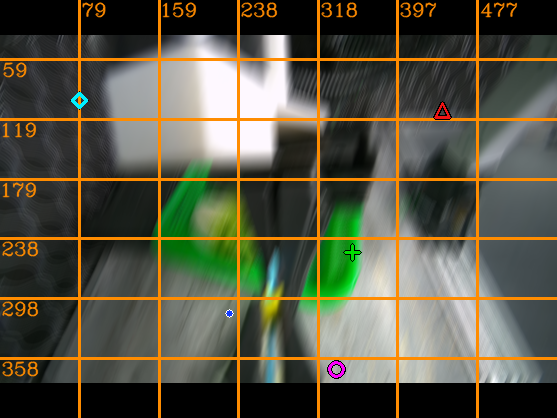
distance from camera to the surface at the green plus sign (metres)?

0.326 m

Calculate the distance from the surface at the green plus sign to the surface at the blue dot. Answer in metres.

0.253 m

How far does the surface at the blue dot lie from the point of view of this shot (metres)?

0.372 m

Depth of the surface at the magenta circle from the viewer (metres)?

0.322 m

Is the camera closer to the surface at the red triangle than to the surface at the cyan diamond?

No

